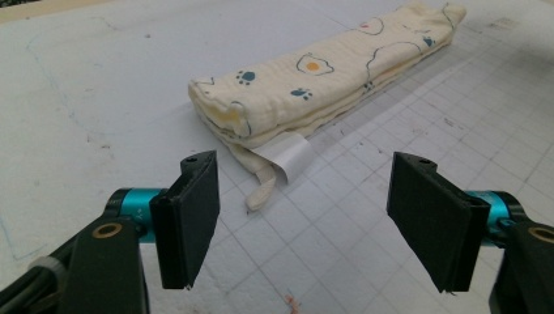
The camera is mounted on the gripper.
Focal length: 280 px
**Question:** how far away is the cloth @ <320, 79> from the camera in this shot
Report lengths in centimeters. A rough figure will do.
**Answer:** About 21 centimeters.

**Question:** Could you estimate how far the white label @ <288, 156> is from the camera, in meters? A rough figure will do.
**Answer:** About 0.18 meters.

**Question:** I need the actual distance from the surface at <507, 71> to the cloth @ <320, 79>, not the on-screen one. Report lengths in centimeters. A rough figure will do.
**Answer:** About 22 centimeters.

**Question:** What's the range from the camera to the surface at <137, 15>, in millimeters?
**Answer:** About 300 millimeters.

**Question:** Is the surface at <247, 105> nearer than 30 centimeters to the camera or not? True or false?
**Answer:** True.

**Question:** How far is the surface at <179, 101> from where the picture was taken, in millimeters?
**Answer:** About 219 millimeters.

